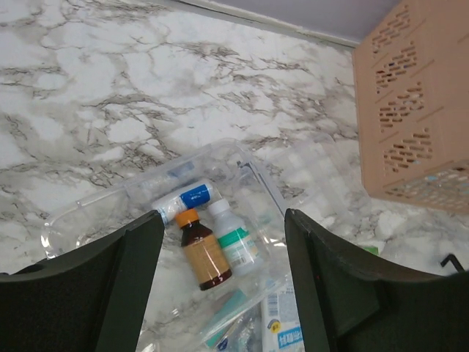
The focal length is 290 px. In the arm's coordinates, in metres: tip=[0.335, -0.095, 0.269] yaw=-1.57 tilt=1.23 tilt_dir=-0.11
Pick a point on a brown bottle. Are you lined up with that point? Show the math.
Brown bottle: at (199, 243)
Going straight down, the gripper lands at: (174, 256)
Error right in the image ≈ 0.025 m
Error up in the image ≈ 0.012 m
Image right, in the arm's axes = (cos(yaw), sin(yaw)) = (cos(-1.57), sin(-1.57)) = (0.001, -1.000)
Image up, in the arm's axes = (-sin(yaw), cos(yaw)) = (1.000, 0.001)
Move = error right · image right + error up · image up = 0.025 · (0.001, -1.000) + 0.012 · (1.000, 0.001) = (0.012, -0.025) m
Goal = tip + move = (0.335, -0.095) + (0.012, -0.025) = (0.347, -0.120) m
Distance to move = √(0.012² + (-0.025)²) = 0.028 m
Lined up (within 0.02 m)? 0.028 ≥ 0.02, so no
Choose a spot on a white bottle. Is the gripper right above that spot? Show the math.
White bottle: at (235, 240)
Going straight down, the gripper lands at: (174, 256)
Error right in the image ≈ 0.070 m
Error up in the image ≈ 0.018 m
Image right, in the arm's axes = (cos(yaw), sin(yaw)) = (cos(-1.57), sin(-1.57)) = (0.001, -1.000)
Image up, in the arm's axes = (-sin(yaw), cos(yaw)) = (1.000, 0.001)
Move = error right · image right + error up · image up = 0.070 · (0.001, -1.000) + 0.018 · (1.000, 0.001) = (0.018, -0.070) m
Goal = tip + move = (0.335, -0.095) + (0.018, -0.070) = (0.353, -0.165) m
Distance to move = √(0.018² + (-0.070)²) = 0.072 m
Lined up (within 0.02 m)? 0.072 ≥ 0.02, so no
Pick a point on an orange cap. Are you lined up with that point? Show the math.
Orange cap: at (189, 215)
Going straight down, the gripper lands at: (174, 256)
Error right in the image ≈ 0.012 m
Error up in the image ≈ 0.047 m
Image right, in the arm's axes = (cos(yaw), sin(yaw)) = (cos(-1.57), sin(-1.57)) = (0.001, -1.000)
Image up, in the arm's axes = (-sin(yaw), cos(yaw)) = (1.000, 0.001)
Move = error right · image right + error up · image up = 0.012 · (0.001, -1.000) + 0.047 · (1.000, 0.001) = (0.047, -0.012) m
Goal = tip + move = (0.335, -0.095) + (0.047, -0.012) = (0.382, -0.107) m
Distance to move = √(0.047² + (-0.012)²) = 0.049 m
Lined up (within 0.02 m)? 0.049 ≥ 0.02, so no
